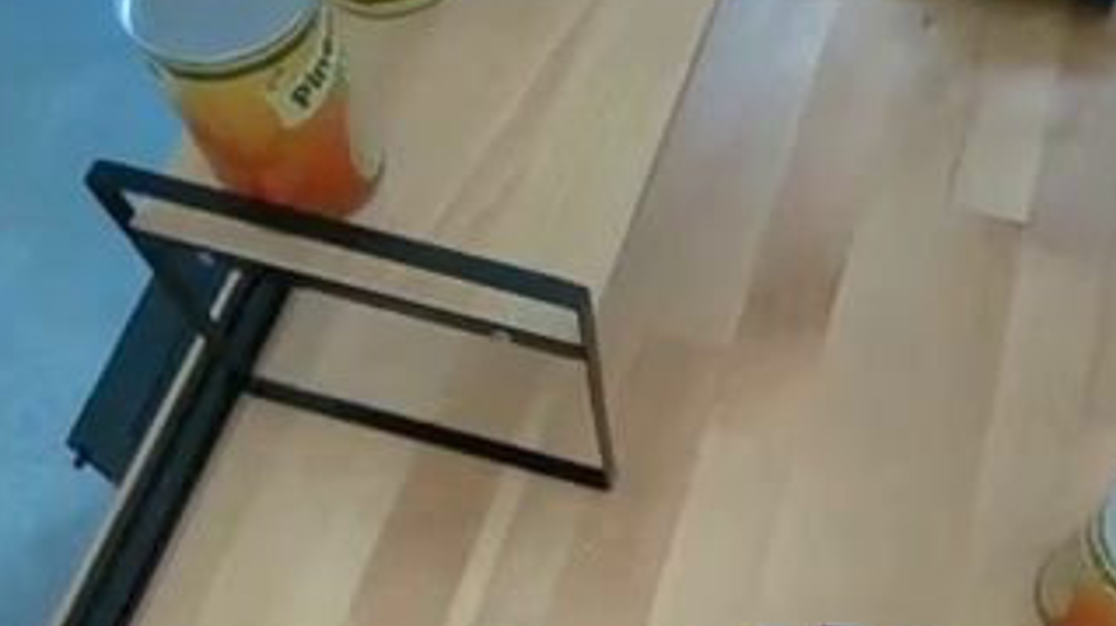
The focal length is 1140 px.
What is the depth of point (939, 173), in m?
0.656
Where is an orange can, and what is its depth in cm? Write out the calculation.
Pixel: (222, 8)
Edge pixels: (172, 97), (341, 42)
Span in the image = sqrt((341 - 172)^2 + (97 - 42)^2) = 178 px
Physical span: about 6.2 cm
Depth = focal length * physical span / span in the image = 1140 * 6.2 / 178 = 39.7 cm
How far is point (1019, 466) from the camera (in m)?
0.584
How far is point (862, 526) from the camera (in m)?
0.570
